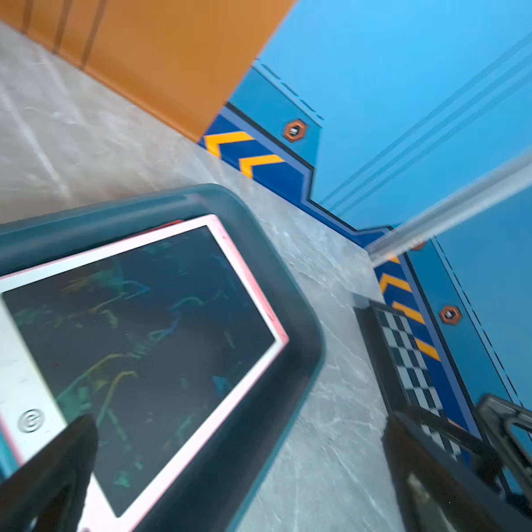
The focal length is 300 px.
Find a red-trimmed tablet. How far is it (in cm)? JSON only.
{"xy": [136, 333], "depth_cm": 26.9}
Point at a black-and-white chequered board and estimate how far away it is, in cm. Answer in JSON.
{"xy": [414, 375], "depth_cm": 57.7}
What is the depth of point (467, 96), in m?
0.528
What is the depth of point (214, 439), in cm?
27.3
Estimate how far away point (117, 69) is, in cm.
44.9
